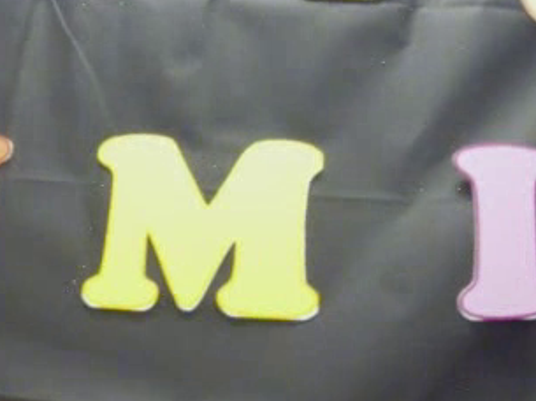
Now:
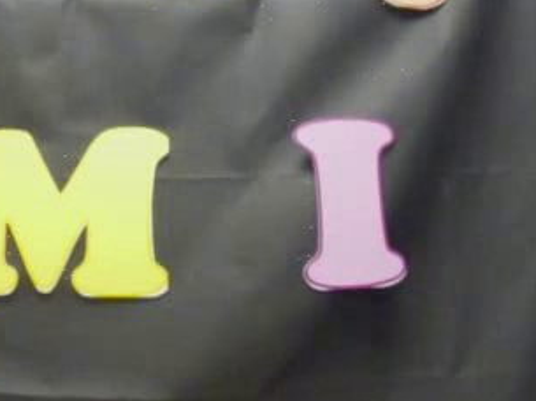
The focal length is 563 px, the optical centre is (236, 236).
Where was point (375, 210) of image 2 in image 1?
[530, 240]
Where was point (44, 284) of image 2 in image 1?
[187, 301]
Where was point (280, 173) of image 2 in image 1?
[436, 197]
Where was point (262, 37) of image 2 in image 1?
[416, 53]
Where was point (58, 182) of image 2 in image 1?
[205, 194]
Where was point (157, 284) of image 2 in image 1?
[307, 306]
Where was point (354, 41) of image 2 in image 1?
[507, 63]
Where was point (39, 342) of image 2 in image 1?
[177, 361]
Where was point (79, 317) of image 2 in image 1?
[222, 337]
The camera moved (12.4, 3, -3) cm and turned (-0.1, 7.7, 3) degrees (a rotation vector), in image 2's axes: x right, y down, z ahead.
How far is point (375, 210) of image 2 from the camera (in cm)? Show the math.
In image 1: (530, 240)
Lens distortion: too large to triangulate
Depth ≈ 89.3 cm
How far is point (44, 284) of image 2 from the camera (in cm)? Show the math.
In image 1: (187, 301)
Lens distortion: too large to triangulate
Depth ≈ 86.4 cm
